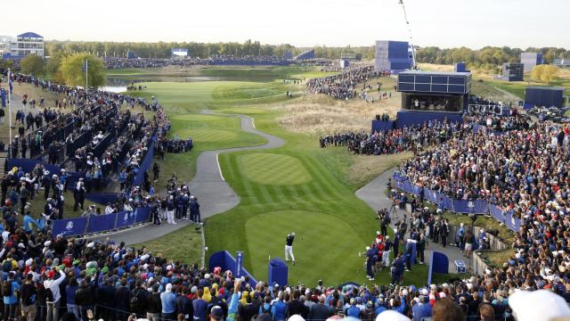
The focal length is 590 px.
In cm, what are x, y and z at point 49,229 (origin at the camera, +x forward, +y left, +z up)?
(2278, 904, -265)

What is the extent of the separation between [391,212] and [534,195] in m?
8.68

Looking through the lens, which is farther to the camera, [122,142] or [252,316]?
[122,142]

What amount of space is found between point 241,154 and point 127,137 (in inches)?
417

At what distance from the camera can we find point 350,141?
53.6 m

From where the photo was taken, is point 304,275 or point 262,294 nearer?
point 262,294

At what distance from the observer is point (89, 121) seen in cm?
4459

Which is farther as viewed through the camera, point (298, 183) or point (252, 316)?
point (298, 183)

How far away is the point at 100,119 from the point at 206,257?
24.0m

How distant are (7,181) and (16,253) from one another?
9.19 meters

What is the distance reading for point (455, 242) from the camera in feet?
100

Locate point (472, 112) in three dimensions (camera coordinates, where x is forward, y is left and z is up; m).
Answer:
(57.16, -18.05, 4.59)

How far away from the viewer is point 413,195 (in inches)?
1500

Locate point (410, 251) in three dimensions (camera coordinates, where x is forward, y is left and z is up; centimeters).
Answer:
(2667, -562, -410)

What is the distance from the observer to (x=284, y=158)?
51438 millimetres

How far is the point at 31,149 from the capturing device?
33812 mm

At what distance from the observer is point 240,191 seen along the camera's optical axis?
132 feet

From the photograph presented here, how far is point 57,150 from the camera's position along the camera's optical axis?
34375 mm

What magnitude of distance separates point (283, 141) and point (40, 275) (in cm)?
4477

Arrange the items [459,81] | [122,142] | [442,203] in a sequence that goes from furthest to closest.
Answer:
[459,81]
[122,142]
[442,203]

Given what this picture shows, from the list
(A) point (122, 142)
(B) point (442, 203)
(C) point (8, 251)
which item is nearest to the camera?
(C) point (8, 251)

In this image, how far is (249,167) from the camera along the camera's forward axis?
47594 millimetres

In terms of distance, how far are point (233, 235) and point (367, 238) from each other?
6.94m
